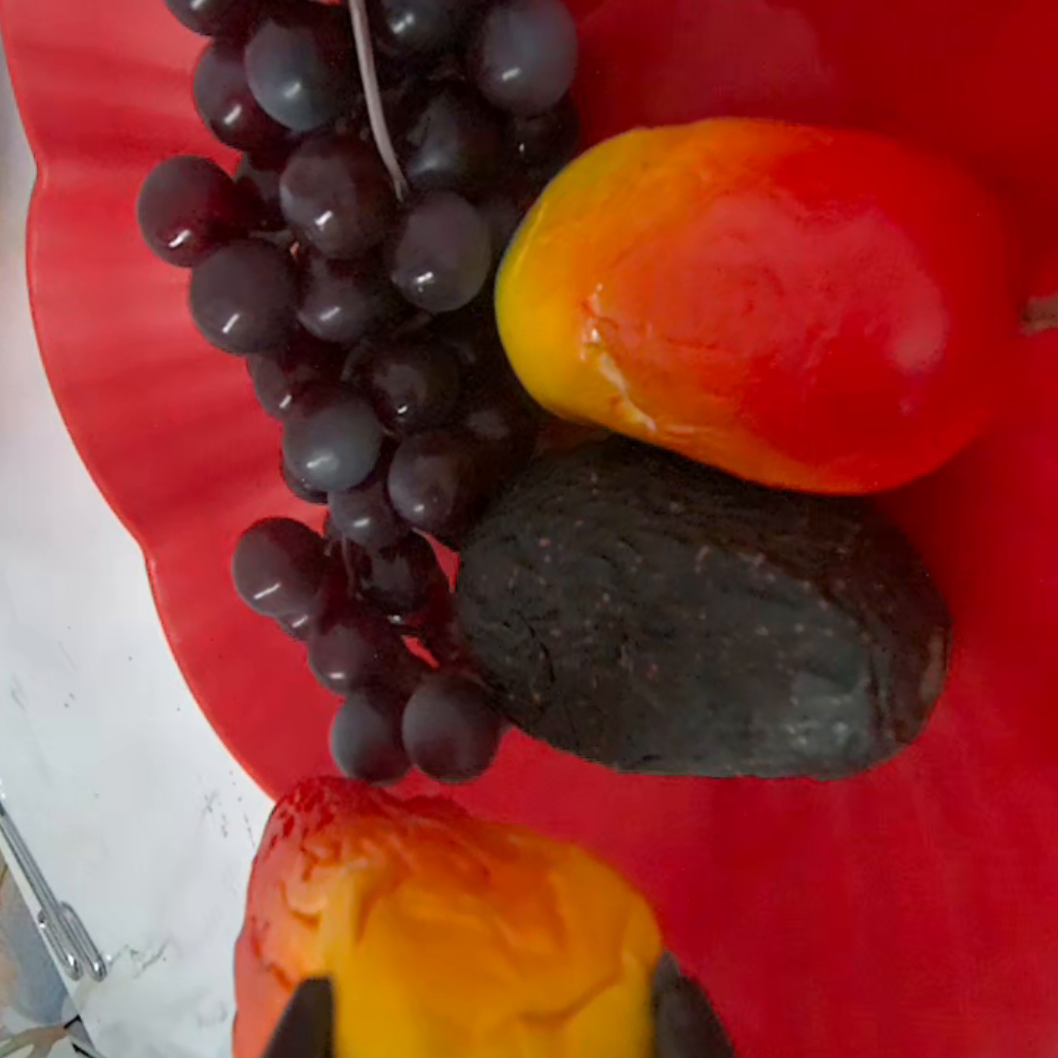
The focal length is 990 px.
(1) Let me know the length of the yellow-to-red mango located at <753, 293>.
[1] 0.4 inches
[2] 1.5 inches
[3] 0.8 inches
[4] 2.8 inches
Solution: [4] 2.8 inches
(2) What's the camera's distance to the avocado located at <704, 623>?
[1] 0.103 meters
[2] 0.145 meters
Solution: [2] 0.145 meters
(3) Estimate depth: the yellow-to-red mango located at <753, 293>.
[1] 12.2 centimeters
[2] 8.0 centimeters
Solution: [1] 12.2 centimeters
